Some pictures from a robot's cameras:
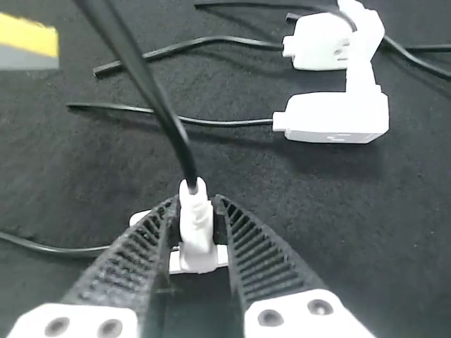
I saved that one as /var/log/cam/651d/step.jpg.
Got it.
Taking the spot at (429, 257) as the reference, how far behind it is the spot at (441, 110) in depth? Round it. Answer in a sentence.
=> The depth gap between the spot at (429, 257) and the farther spot at (441, 110) is 0.04 metres.
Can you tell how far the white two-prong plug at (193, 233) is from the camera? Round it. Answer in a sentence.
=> The white two-prong plug at (193, 233) appears at a camera distance of 0.12 metres.
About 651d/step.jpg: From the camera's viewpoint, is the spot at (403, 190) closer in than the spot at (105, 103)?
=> Yes
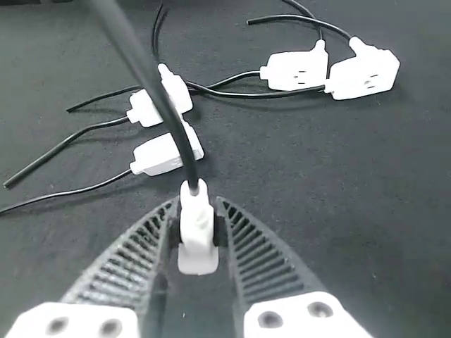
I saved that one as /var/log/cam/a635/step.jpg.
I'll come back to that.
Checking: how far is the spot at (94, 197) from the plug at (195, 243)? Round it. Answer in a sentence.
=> As the crow flies, the spot at (94, 197) to the plug at (195, 243) is 0.17 metres.
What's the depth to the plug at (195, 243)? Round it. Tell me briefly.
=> The plug at (195, 243) sits 0.12 metres from the camera.
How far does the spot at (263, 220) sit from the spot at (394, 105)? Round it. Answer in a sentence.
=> The straight-line distance between the spot at (394, 105) and the spot at (263, 220) is 0.14 metres.
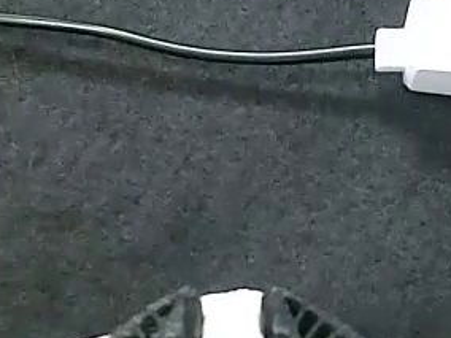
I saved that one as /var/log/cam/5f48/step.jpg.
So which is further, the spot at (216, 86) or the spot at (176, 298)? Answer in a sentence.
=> Out of the spot at (216, 86) and the spot at (176, 298), the one further from the camera is the spot at (216, 86).
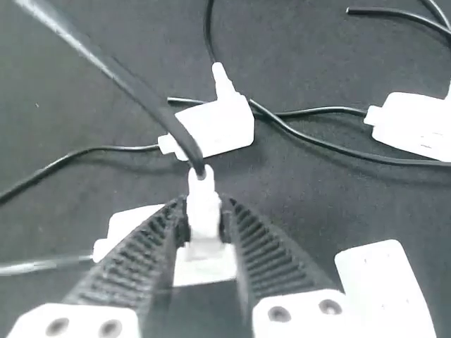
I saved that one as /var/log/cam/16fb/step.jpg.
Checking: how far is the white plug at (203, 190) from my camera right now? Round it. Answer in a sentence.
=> The estimated depth of the white plug at (203, 190) from the camera is 0.13 metres.
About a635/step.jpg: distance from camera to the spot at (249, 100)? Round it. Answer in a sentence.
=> Looking through the camera, the spot at (249, 100) is about 0.29 metres away.
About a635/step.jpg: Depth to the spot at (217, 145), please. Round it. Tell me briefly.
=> The spot at (217, 145) sits 0.27 metres from the camera.
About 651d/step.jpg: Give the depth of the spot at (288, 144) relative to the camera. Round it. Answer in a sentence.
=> The spot at (288, 144) has a depth from the camera of 0.18 metres.
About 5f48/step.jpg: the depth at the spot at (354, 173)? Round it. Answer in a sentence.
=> In camera coordinates, the spot at (354, 173) has a depth of 0.17 metres.
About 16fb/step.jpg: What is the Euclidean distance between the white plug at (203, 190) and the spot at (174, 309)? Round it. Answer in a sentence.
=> The segment joining the white plug at (203, 190) and the spot at (174, 309) has a length of 0.08 metres.
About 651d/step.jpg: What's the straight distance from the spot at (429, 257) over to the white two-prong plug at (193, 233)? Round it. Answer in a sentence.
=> As the crow flies, the spot at (429, 257) to the white two-prong plug at (193, 233) is 0.12 metres.
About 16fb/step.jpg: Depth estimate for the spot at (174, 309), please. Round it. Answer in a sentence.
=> The picture puts the spot at (174, 309) at a depth of 0.17 metres.
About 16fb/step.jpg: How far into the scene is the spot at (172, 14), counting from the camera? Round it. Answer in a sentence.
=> The range from the camera to the spot at (172, 14) is 0.25 metres.
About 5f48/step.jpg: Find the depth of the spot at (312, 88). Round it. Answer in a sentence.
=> The estimated depth of the spot at (312, 88) from the camera is 0.18 metres.
